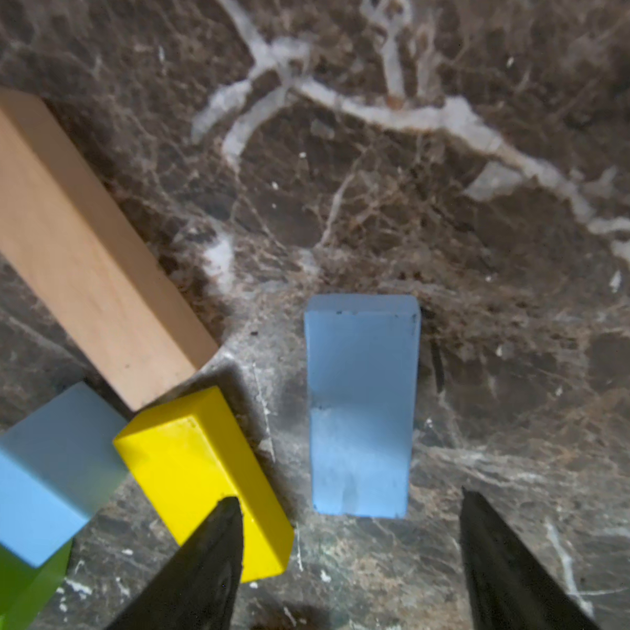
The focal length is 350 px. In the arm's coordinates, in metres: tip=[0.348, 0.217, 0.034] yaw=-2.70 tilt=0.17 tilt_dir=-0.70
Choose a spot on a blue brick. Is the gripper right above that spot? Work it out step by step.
Blue brick: at (361, 403)
Where the gripper would land: (354, 492)
Gap right in the image: about 0.001 m
Gap up in the image: about 0.028 m
Image right, in the arm's axes = (cos(yaw), sin(yaw)) = (cos(-2.70), sin(-2.70)) = (-0.904, -0.427)
Image up, in the arm's axes = (-sin(yaw), cos(yaw)) = (0.427, -0.904)
Move = gap right * image right + gap up * image up = 0.001 * (-0.904, -0.427) + 0.028 * (0.427, -0.904) = (0.011, -0.026) m
Target = tip + move = (0.348, 0.217) + (0.011, -0.026) = (0.359, 0.191) m
Distance to move = sqrt(0.011^2 + (-0.026)^2) = 0.028 m
Lined up (within 0.02 m)? 0.028 >= 0.02, so no
